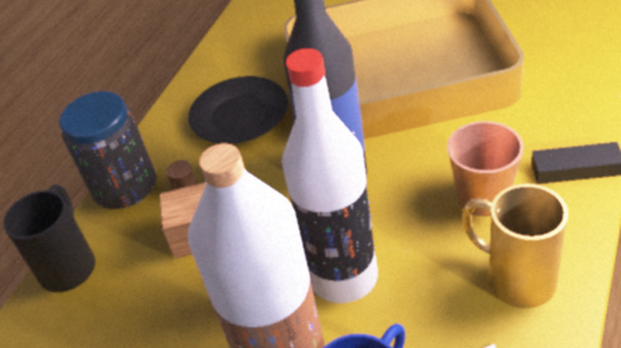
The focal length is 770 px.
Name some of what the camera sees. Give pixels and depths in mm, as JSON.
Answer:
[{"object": "block", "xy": [578, 163], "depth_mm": 897}, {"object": "cup", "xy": [484, 155], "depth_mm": 899}]

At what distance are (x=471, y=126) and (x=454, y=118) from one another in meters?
0.132

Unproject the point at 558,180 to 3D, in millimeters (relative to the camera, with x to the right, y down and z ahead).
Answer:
(287, 7, 907)

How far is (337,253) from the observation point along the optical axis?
0.771 m

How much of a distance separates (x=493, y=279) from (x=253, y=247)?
12.67 inches

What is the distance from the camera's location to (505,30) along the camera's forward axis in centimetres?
102.3

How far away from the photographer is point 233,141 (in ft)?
3.333

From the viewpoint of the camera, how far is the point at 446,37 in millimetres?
1123

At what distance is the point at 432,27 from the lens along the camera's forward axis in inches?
45.02

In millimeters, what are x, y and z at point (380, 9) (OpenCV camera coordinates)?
(102, -241, 1131)

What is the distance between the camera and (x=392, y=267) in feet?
2.812

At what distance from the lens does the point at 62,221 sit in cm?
84.1

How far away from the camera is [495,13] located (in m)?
1.051
